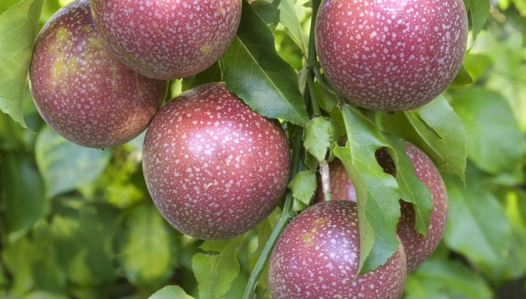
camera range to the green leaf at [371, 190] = 0.294m
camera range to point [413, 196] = 0.317m
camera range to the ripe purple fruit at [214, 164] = 0.310m
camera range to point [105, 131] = 0.335m
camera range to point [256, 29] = 0.329m
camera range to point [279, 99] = 0.324m
